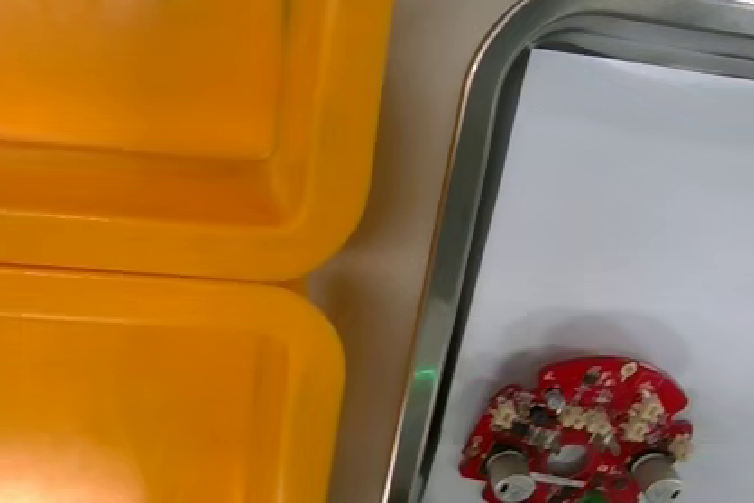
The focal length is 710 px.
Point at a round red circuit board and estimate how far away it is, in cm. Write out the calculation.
Location: (576, 429)
Edge pixels: (461, 460), (674, 417)
Apparent size = √((674 − 461)² + (460 − 417)²) = 217 px
True size ≈ 8.6 cm
Depth = focal length × true size / apparent size = 710 × 8.6 / 217 = 28.1 cm
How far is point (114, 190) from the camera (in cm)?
20.7
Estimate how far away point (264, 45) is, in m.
0.23
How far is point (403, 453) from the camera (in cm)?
26.1
